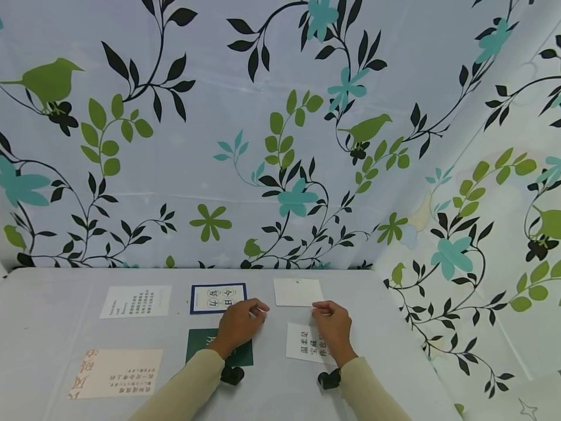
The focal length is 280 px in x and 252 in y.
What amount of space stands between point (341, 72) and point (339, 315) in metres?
0.57

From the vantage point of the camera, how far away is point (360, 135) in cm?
61.3

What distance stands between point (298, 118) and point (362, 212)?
36.1cm

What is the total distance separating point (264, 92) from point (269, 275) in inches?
21.73

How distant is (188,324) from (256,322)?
16.9 cm

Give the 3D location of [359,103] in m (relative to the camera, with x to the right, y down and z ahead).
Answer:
(0.158, -0.236, 0.563)

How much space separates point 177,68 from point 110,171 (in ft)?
0.85

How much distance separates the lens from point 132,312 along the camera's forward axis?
65.3cm

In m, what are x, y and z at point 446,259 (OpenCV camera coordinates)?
(0.401, 0.133, 0.681)

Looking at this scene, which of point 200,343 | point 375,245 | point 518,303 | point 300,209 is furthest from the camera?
point 375,245

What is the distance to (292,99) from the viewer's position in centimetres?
53.3

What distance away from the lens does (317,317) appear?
68.1cm

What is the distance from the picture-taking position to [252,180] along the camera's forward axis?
0.64 metres

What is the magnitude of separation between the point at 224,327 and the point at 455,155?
0.69 m

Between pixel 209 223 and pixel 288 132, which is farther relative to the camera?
pixel 209 223

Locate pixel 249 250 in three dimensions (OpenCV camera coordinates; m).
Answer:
(-0.087, 0.126, 0.796)

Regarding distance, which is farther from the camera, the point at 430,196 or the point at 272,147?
the point at 430,196

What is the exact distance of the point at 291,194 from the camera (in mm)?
694

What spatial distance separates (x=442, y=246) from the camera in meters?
0.69

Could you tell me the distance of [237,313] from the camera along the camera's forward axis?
2.056ft

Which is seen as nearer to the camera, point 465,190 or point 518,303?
point 518,303

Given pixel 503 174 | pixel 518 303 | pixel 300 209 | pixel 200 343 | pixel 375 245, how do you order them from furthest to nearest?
pixel 375 245 → pixel 300 209 → pixel 200 343 → pixel 503 174 → pixel 518 303

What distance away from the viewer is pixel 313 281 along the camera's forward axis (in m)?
0.85
